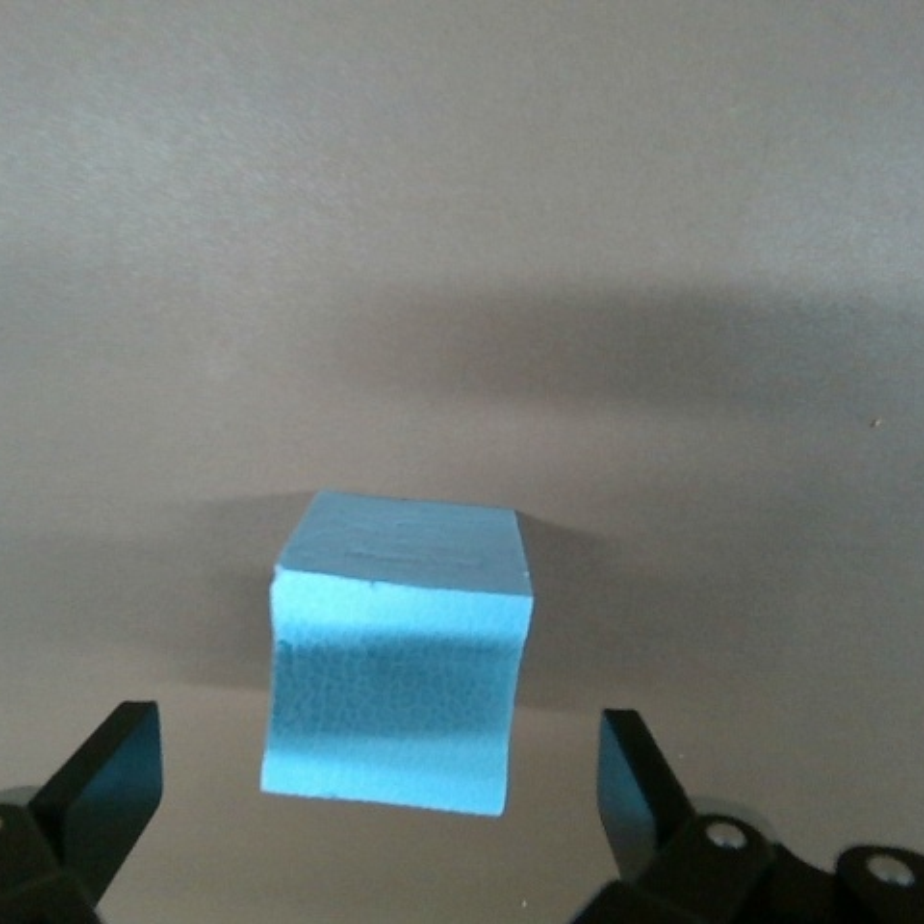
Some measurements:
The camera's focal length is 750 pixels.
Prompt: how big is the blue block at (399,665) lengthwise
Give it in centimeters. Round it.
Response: Maybe 8 centimeters.

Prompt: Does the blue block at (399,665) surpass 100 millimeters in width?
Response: No.

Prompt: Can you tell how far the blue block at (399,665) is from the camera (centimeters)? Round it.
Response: The depth is 16 centimeters.

